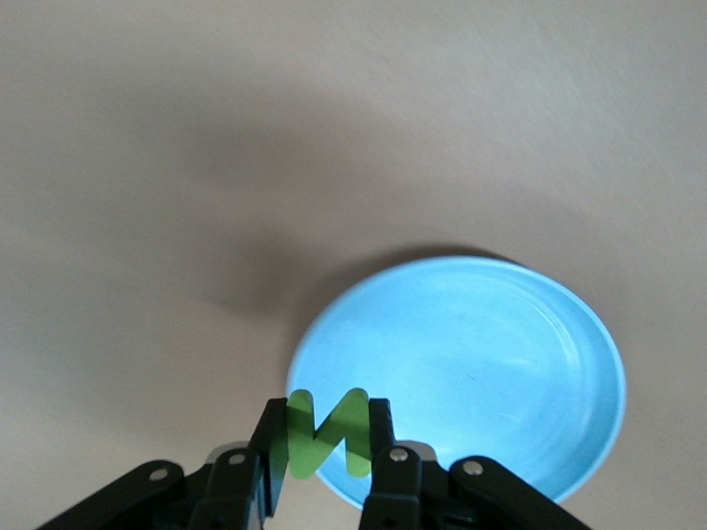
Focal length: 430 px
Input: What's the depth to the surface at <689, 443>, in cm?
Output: 27.6
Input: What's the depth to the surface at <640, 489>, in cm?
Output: 29.1
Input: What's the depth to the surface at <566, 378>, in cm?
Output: 25.9
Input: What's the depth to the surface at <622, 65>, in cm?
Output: 20.8
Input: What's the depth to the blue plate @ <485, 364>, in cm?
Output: 26.3
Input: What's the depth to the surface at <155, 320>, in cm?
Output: 27.1
